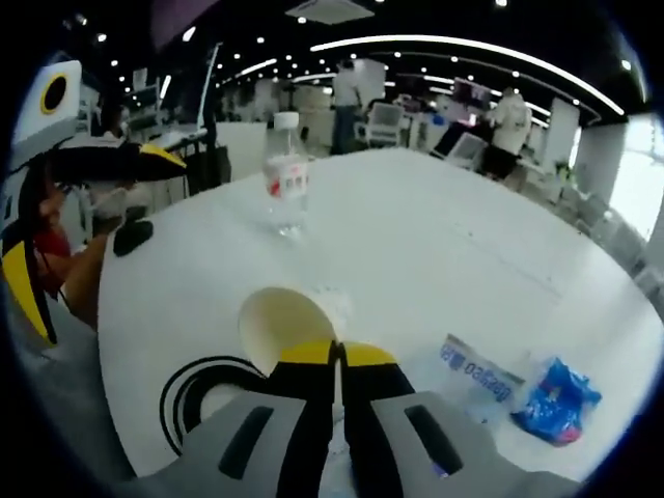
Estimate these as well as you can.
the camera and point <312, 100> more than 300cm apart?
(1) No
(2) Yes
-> (2)
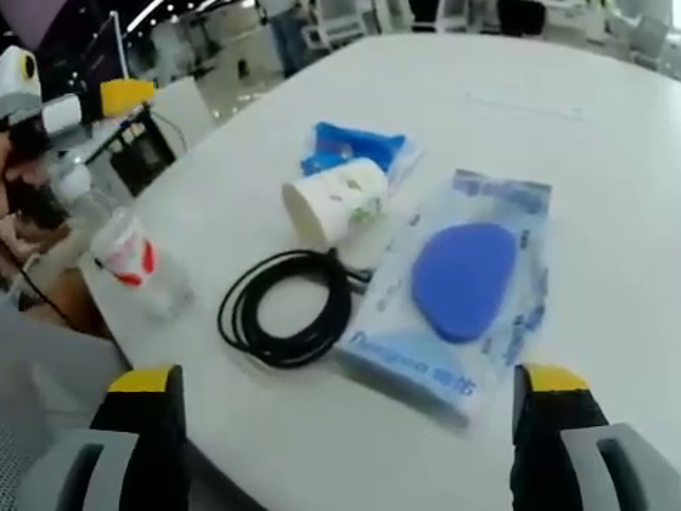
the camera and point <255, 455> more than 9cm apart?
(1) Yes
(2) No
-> (1)
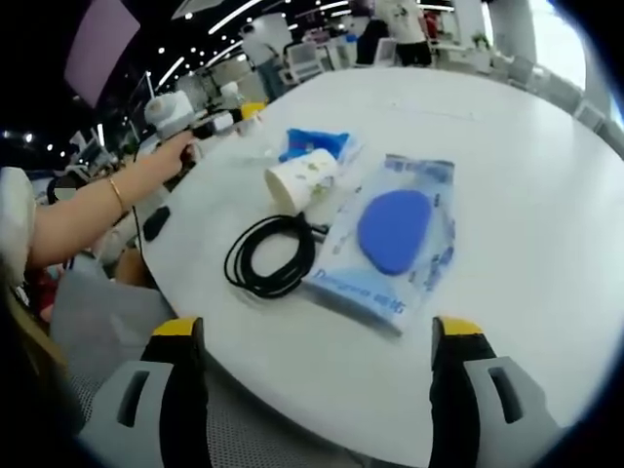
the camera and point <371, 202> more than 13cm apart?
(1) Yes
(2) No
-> (1)
